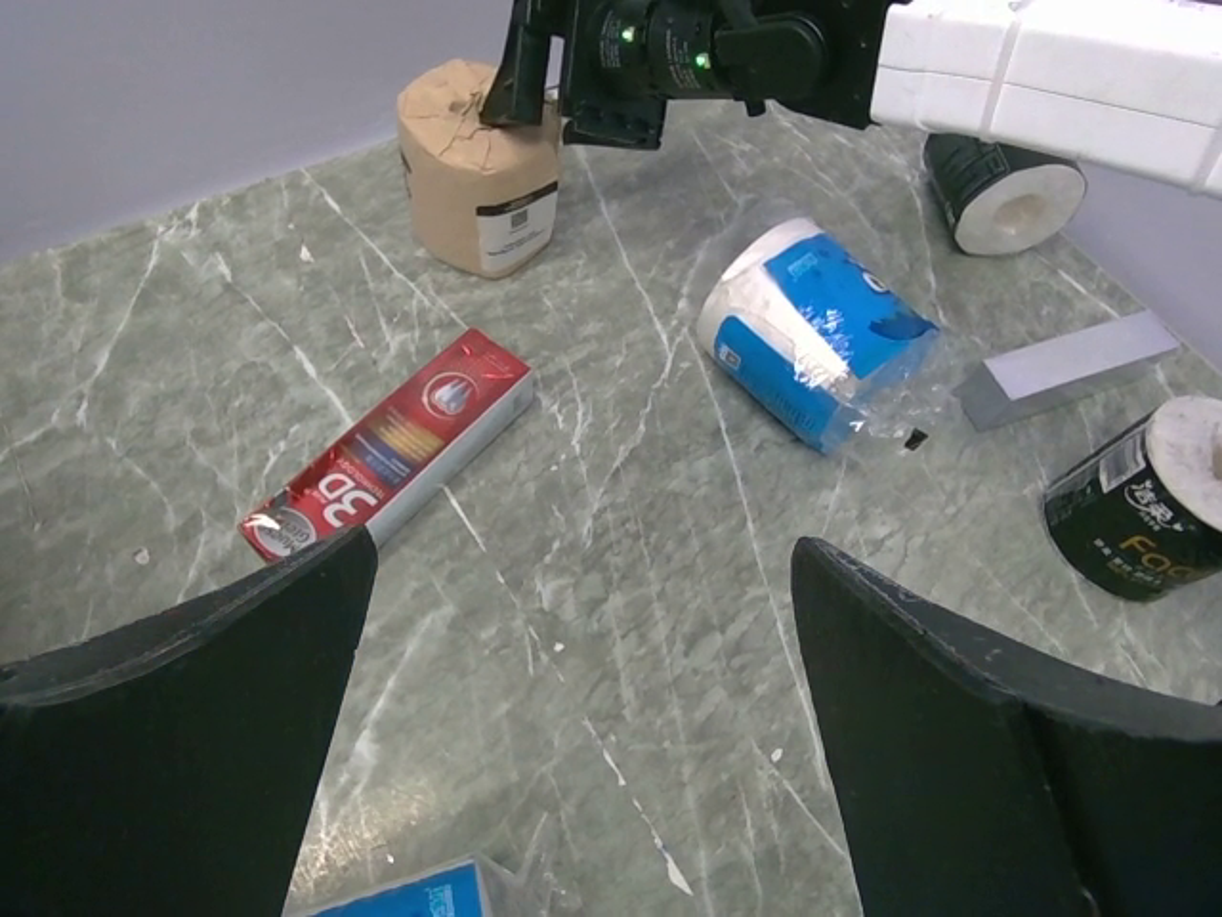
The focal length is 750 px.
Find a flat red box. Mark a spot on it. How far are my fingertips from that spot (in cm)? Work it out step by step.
Where the fingertips would meet: pixel (578, 552), depth ~ 14.9 cm
Flat red box: pixel (392, 449), depth ~ 45.9 cm
Ahead = object depth - fingertip depth = 45.9 - 14.9 = 31.0 cm
Right of the fingertips ~ -12.7 cm
Down from the fingertips ~ -2.6 cm
Straight-line distance = sqrt(ahead**2 + right**2 + down**2) = sqrt(31.0**2 + (-12.7)**2 + (-2.6)**2) = 33.6 cm
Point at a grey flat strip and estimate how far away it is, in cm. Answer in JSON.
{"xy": [1070, 367], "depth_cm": 54.4}
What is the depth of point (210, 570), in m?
0.450
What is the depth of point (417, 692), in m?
0.430
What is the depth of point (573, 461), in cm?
51.1
